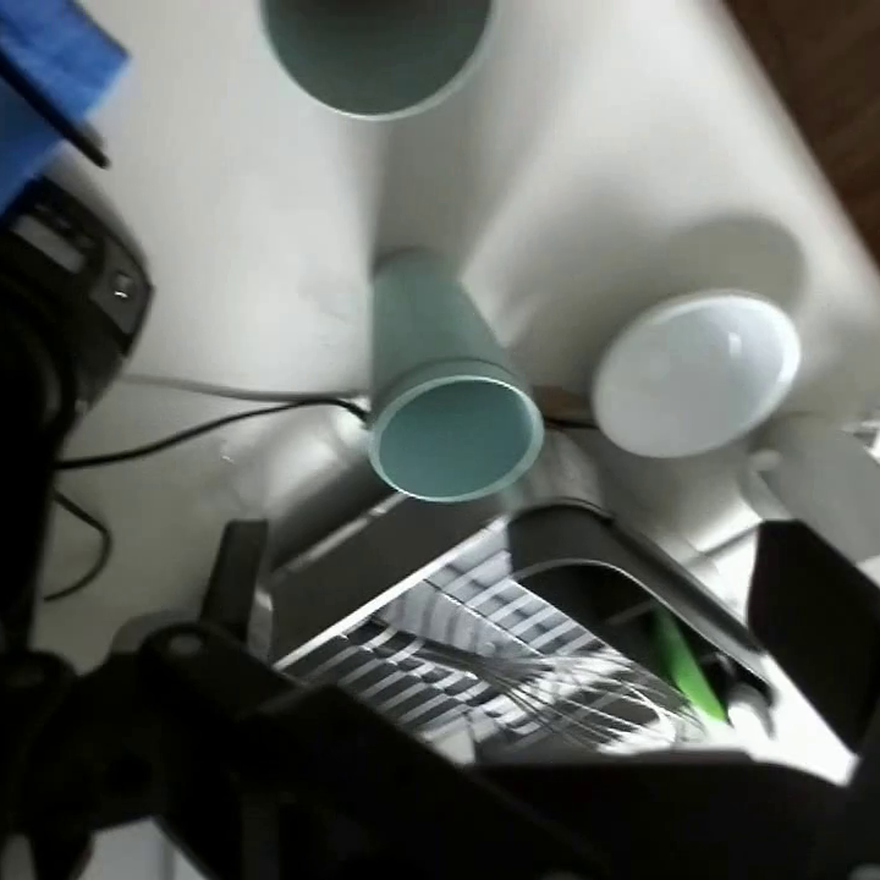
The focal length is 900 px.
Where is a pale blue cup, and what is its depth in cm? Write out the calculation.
Location: (454, 411)
Endpoints: (455, 500), (459, 284)
Size in the image = sqrt((459 - 455)^2 + (500 - 284)^2) = 216 px
Real size ≈ 12.4 cm
Distance from the camera = focal length * real size / size in the image = 900 * 12.4 / 216 = 51.7 cm
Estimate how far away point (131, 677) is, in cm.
11.4
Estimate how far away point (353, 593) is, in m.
0.633
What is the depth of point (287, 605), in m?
0.682
